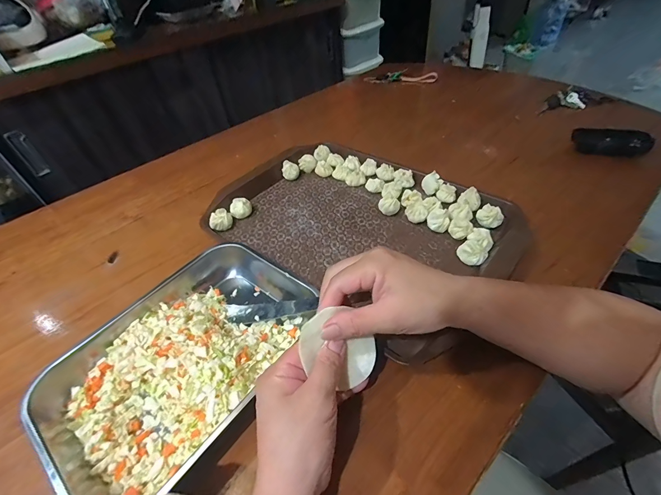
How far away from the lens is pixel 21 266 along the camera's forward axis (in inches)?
18.90

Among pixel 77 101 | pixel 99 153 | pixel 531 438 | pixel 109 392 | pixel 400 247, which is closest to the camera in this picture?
pixel 109 392

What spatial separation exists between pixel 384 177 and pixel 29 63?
1.184 m

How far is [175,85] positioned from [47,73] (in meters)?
0.388

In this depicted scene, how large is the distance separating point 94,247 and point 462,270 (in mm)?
535

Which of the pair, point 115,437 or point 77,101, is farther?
point 77,101

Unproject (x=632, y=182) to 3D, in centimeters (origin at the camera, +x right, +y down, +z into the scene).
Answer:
(53.6, -11.6, 56.9)

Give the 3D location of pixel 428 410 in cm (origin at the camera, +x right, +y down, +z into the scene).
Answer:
(9.0, 14.9, 29.4)

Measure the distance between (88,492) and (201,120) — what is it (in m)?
1.395

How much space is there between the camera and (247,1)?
4.335 feet

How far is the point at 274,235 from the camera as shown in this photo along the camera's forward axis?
469mm

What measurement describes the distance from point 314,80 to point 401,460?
171.3 centimetres

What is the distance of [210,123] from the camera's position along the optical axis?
140.9 centimetres

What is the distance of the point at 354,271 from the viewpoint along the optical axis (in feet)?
0.841

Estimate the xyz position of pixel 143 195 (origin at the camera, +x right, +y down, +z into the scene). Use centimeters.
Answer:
(-34.0, -9.5, 58.3)

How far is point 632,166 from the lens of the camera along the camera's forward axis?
575 mm

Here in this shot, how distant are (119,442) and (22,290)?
30.8 cm

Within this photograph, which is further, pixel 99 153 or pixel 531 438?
pixel 99 153

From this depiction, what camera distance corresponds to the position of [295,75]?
1.562 meters

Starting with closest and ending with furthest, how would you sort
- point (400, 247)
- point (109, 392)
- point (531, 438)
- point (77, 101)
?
point (109, 392), point (400, 247), point (531, 438), point (77, 101)

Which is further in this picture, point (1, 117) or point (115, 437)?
point (1, 117)

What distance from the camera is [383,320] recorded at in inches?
9.65

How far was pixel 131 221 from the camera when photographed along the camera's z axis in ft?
1.745
